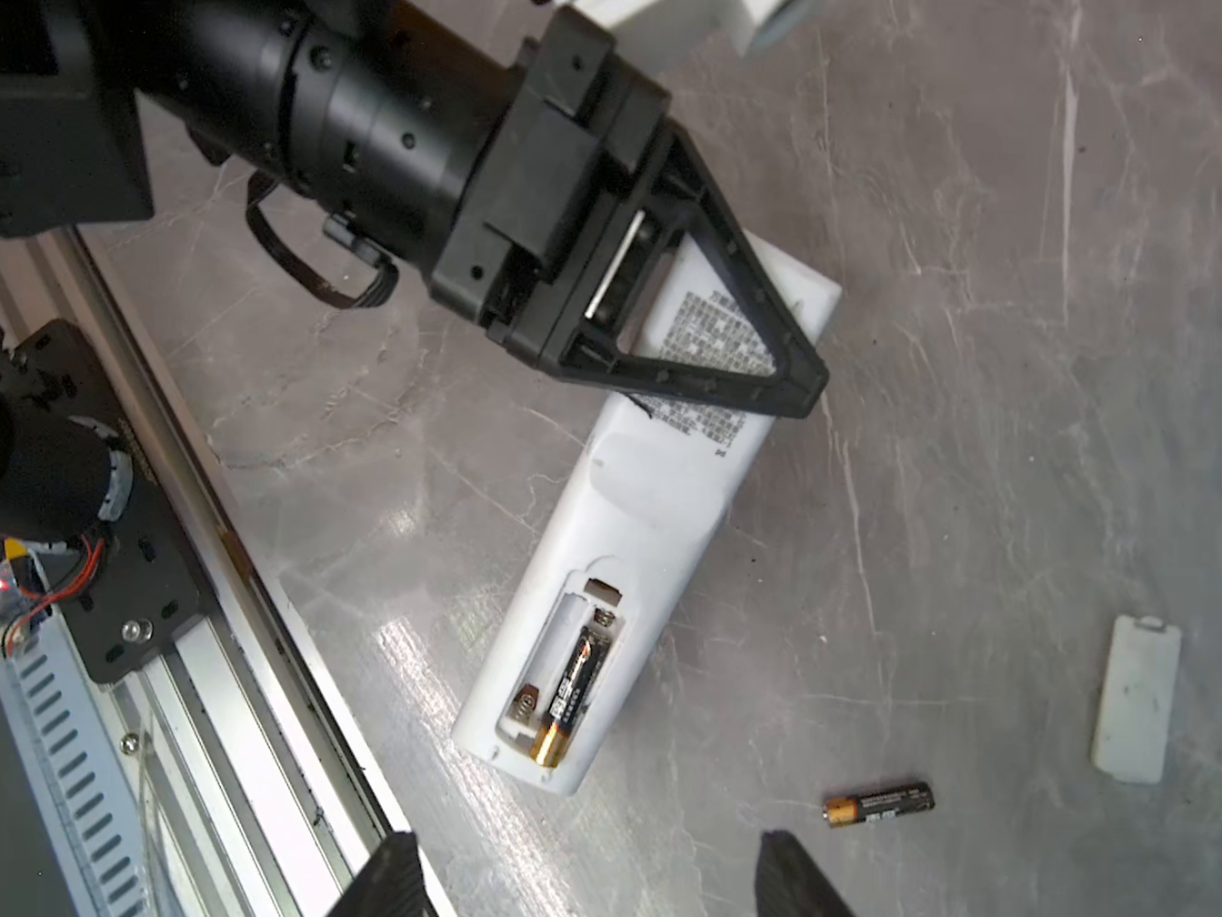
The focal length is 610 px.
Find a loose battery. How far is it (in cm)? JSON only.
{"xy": [879, 801], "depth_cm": 25.1}
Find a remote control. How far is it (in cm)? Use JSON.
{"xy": [645, 513], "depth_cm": 18.9}
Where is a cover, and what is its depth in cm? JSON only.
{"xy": [1136, 697], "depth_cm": 24.8}
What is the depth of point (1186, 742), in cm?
24.9
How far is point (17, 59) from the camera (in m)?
0.13
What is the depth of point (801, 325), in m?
0.18
